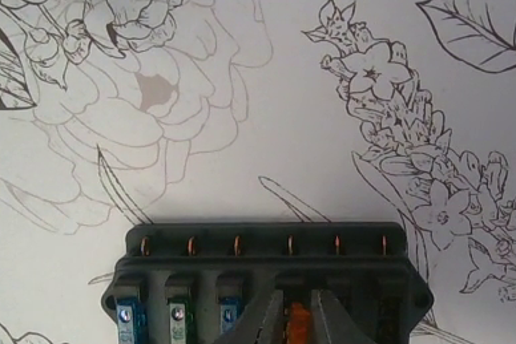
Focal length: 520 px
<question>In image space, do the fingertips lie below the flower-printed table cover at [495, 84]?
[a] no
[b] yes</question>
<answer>b</answer>
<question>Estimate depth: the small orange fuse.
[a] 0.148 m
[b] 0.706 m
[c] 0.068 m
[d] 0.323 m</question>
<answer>a</answer>
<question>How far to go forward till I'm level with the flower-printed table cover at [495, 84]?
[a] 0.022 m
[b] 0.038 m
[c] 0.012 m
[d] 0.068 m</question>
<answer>d</answer>
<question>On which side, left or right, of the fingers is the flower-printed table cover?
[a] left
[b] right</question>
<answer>b</answer>
